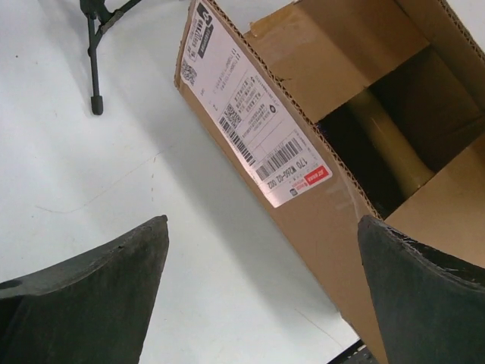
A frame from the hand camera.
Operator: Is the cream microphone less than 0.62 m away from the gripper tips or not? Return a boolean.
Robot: true
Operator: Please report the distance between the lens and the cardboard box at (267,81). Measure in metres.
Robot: 0.180 m
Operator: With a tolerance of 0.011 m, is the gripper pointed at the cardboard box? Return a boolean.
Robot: false
